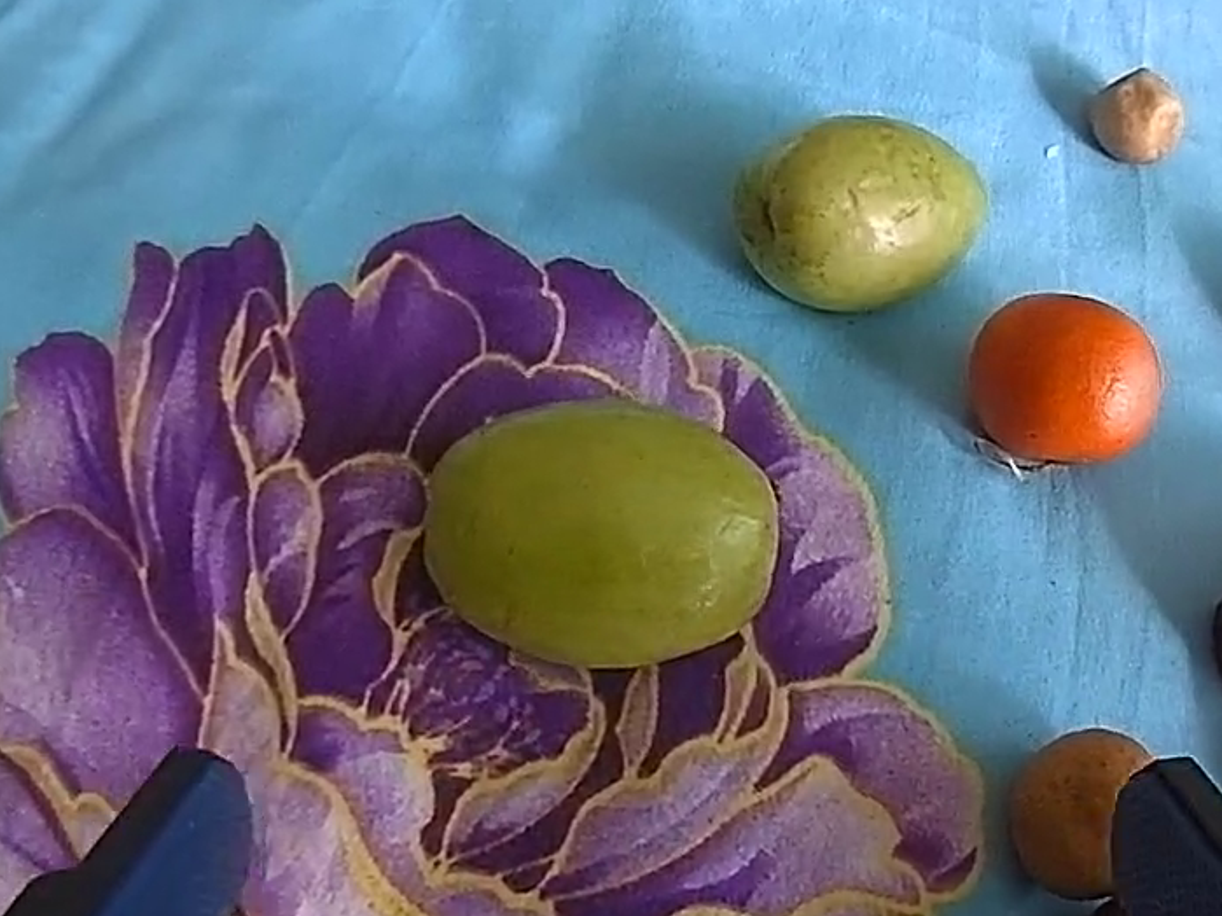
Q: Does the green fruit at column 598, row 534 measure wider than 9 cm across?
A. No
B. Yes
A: A. No
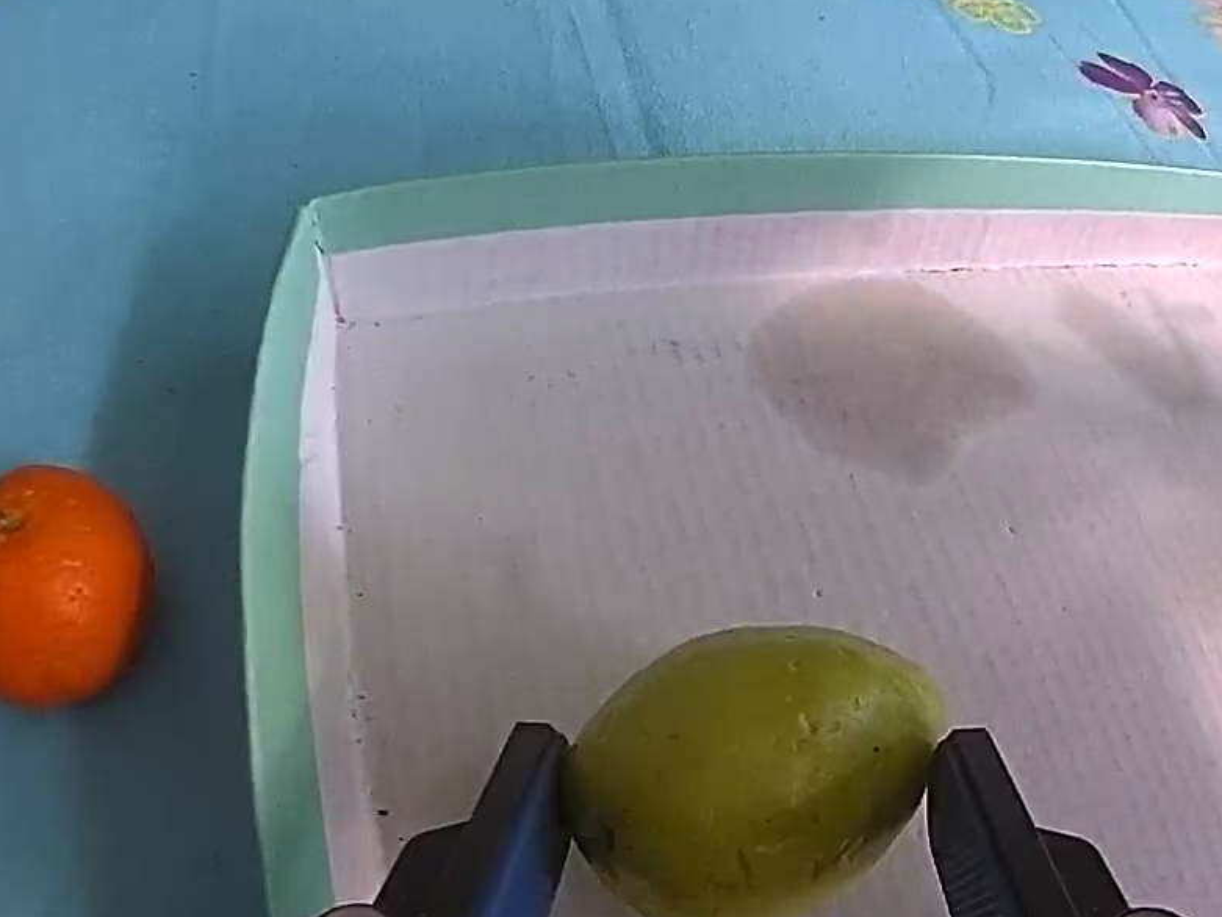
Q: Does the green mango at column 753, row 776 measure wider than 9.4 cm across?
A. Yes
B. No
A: B. No
